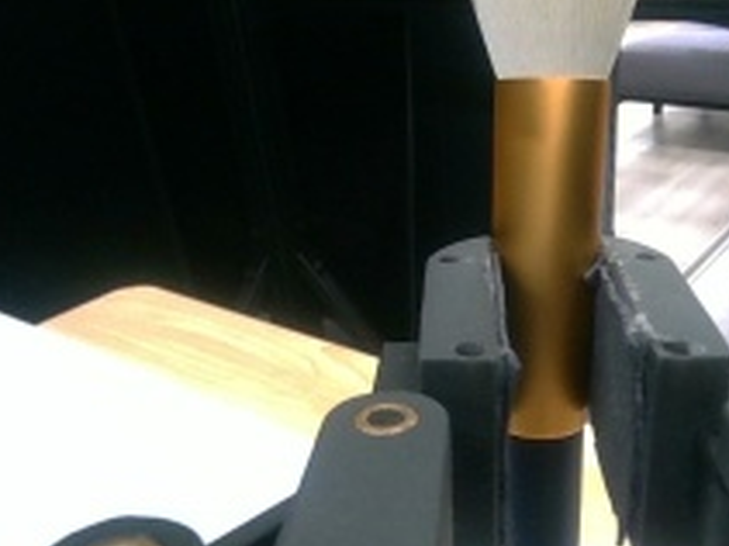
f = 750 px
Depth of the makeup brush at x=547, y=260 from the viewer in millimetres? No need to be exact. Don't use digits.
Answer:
one hundred millimetres
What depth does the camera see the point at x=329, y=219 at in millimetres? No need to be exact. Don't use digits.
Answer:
one thousand four hundred sixty-one millimetres
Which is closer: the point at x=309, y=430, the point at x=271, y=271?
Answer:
the point at x=309, y=430
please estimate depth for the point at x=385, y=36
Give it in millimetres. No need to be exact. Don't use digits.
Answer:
one thousand two hundred seventy-three millimetres
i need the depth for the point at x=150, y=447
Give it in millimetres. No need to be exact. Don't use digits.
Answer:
three hundred eighty-three millimetres
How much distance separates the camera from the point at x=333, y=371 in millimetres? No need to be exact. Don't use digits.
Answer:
four hundred fifty-eight millimetres
